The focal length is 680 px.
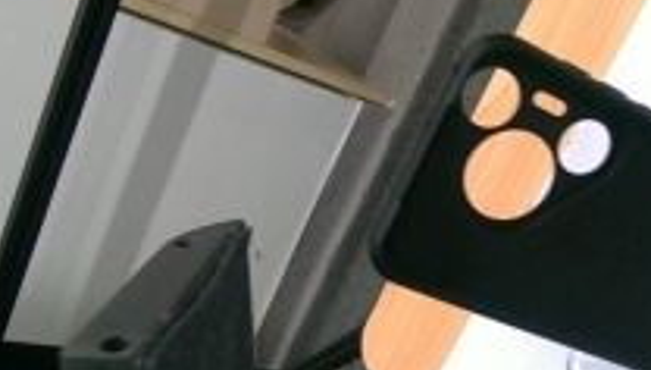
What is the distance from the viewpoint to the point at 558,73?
188 millimetres

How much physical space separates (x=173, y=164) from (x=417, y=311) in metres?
1.015

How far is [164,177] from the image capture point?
1.381m

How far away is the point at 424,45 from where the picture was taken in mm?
1510

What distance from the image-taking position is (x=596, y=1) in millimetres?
373

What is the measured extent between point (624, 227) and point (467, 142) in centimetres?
6.2

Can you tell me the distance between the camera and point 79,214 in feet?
4.419

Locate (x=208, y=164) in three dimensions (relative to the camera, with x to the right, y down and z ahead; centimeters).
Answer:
(-23.1, -3.9, 140.9)

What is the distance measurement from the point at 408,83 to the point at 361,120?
136mm

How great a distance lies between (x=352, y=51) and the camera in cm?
174.0

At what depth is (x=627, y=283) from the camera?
8.47 inches

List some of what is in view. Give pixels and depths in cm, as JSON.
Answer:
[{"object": "case", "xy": [586, 258], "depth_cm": 21.1}]

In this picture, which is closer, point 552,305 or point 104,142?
point 552,305

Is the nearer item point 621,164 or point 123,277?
point 621,164

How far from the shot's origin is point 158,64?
128.3cm

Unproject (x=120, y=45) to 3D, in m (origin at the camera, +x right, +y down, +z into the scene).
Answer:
(-0.351, -0.240, 1.244)

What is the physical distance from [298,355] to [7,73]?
2.861ft

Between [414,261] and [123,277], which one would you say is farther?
[123,277]
